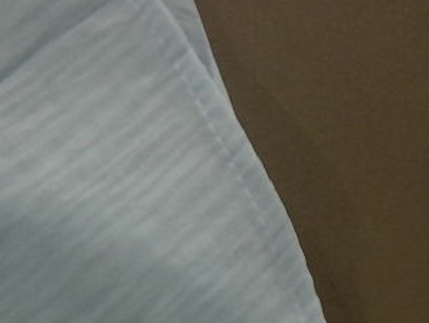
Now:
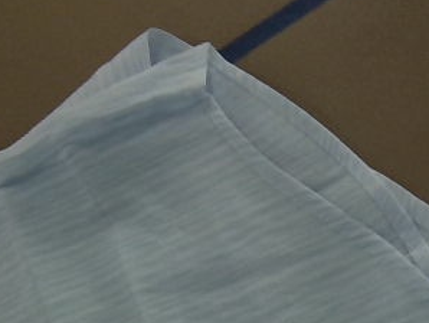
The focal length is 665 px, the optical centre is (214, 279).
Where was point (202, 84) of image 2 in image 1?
out of view
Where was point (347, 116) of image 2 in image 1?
out of view
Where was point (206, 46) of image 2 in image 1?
out of view
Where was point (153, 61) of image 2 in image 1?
out of view
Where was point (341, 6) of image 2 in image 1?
out of view
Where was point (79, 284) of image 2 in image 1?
out of view
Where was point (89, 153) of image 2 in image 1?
out of view
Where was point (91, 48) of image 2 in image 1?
out of view
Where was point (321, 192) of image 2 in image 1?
out of view
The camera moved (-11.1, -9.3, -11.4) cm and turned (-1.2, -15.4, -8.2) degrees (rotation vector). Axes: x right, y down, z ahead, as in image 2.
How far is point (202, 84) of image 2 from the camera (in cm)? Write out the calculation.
In image 1: out of view, so can't triangulate
Depth by eye ~ 33.1 cm
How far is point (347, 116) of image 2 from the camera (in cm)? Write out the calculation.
In image 1: out of view, so can't triangulate
Depth by eye ~ 31.1 cm
